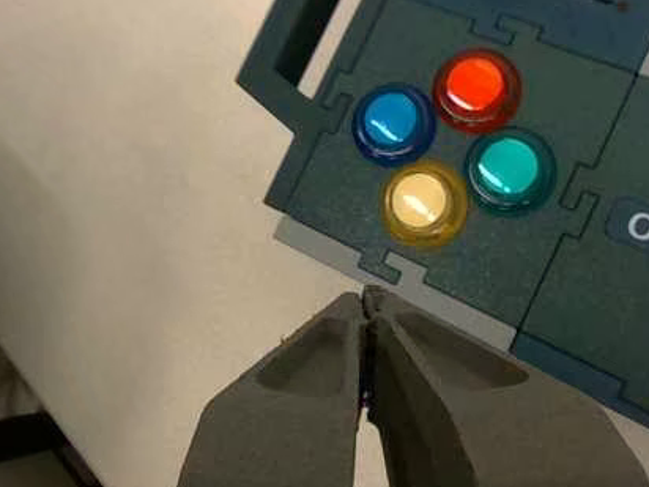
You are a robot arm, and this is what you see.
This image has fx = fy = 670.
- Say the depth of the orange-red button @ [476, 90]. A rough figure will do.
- Roughly 24 cm
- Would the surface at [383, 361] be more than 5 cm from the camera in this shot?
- Yep
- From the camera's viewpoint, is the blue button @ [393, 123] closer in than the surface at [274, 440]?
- Nope
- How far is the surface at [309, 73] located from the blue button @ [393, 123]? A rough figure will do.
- Roughly 6 cm
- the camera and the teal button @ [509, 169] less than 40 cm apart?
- Yep
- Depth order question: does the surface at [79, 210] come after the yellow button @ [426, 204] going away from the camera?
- Yep
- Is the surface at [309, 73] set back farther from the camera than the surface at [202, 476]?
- Yep
